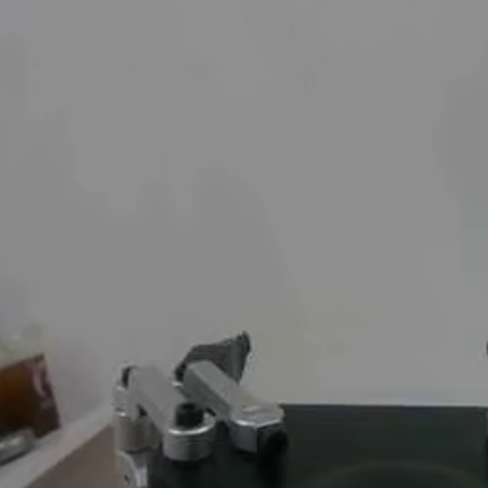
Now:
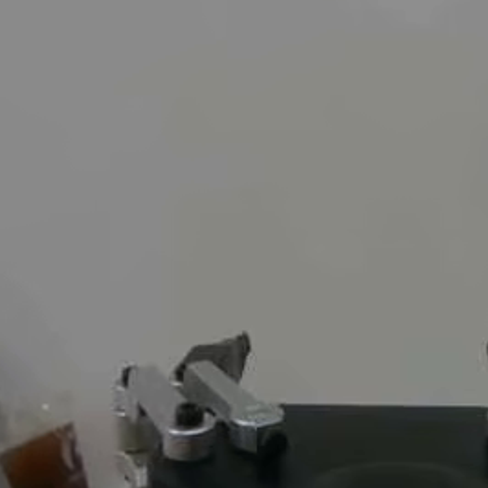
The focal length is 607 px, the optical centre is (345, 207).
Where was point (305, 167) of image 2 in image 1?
[270, 116]
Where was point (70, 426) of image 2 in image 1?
[40, 357]
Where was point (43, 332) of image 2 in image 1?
[13, 269]
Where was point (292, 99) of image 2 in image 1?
[259, 50]
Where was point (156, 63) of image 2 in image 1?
[126, 8]
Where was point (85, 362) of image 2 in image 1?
[55, 298]
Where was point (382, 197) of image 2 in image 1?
[342, 146]
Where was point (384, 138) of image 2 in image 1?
[346, 90]
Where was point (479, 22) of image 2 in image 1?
out of view
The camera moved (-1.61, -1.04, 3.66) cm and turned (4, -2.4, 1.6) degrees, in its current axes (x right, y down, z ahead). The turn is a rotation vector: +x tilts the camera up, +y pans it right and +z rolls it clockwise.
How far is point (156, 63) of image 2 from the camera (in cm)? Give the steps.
Match in image 1: (126, 8)
Lens distortion: small
With the camera's turn undone = (126, 8) rotated by (-4, 2.4, -1.6) degrees = (154, 62)
Parallax in x = 154 - 156 = -2 px, too small to triangulate
Estimated depth ≈ 71.8 cm
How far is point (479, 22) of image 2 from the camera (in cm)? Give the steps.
Match in image 1: out of view, so can't triangulate
Estimated depth ≈ 67.0 cm
